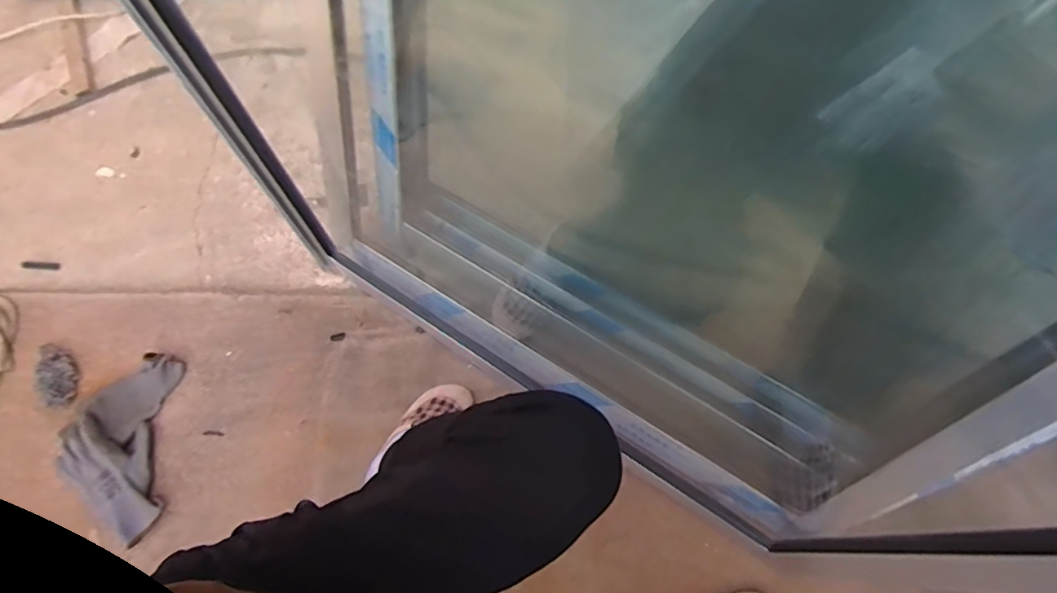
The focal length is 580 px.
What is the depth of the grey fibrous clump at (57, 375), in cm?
102.6
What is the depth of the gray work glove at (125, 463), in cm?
96.8
